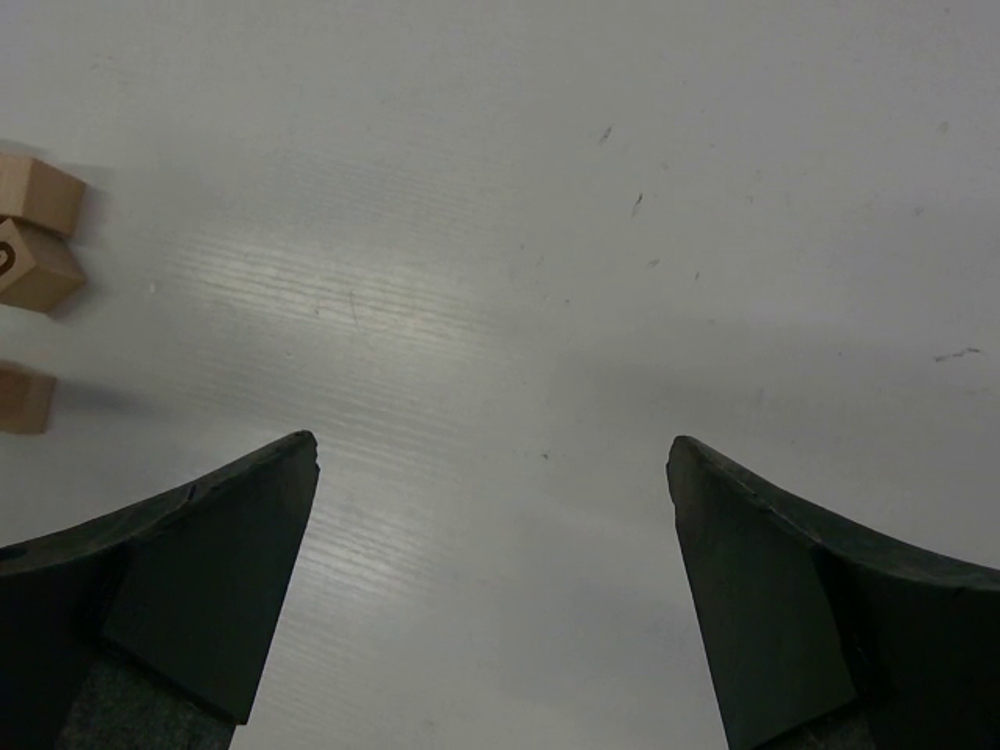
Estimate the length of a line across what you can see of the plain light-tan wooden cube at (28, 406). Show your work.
Real span ≈ 3.1 cm
Opposite edges: (28, 371), (28, 433)
Span in pixels = 433 − 371 = 62 px
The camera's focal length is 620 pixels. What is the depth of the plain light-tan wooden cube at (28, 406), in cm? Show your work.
Distance from the camera = focal length × real span / span in pixels = 620 × 3.1 / 62 = 31.0 cm
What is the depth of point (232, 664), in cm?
10.7
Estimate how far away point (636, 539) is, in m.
0.265
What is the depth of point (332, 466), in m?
0.284
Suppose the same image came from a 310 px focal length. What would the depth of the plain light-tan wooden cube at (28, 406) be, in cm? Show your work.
Distance from the camera = focal length × real span / span in pixels = 310 × 3.1 / 62 = 15.5 cm
